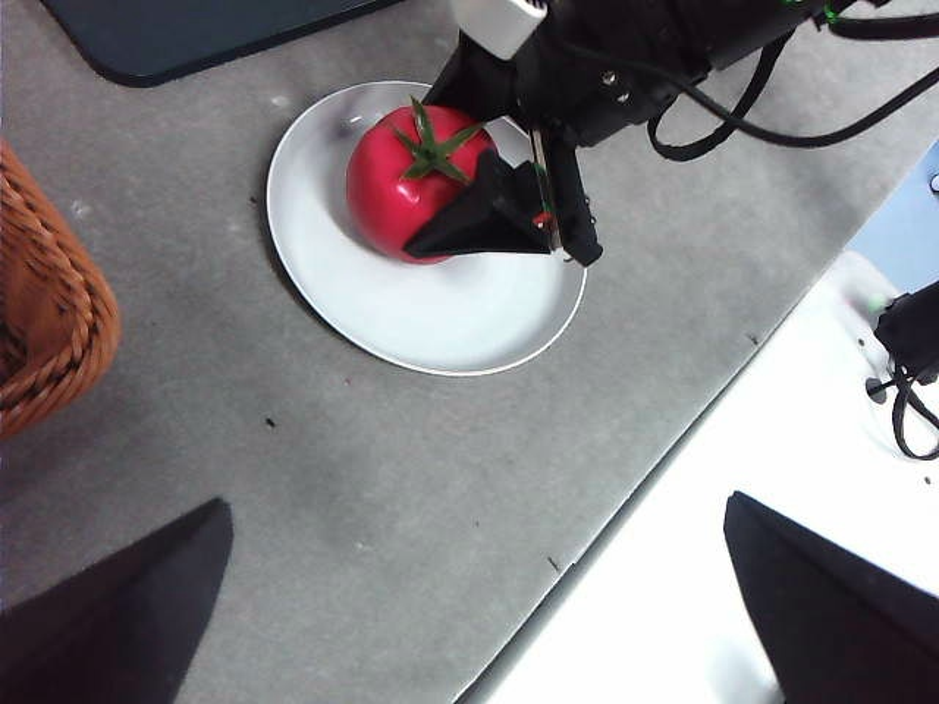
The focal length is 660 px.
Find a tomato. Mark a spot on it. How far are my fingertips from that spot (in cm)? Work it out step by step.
Where the fingertips would meet: at (485, 512), depth ≈ 12.3 cm
Tomato: at (413, 162), depth ≈ 32.6 cm
Forward = object depth - fingertip depth = 32.6 - 12.3 = 20.3 cm
Right of the fingertips ≈ -3.4 cm
Down from the fingertips ≈ -12.3 cm
Total distance = √(forward² + right² + down²) = √(20.3² + (-3.4)² + (-12.3)²) = 24.0 cm
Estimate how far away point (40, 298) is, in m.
0.257
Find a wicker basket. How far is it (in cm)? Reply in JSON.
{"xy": [60, 326], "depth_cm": 24.9}
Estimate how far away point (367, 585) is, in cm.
30.7
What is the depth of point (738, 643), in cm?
36.9
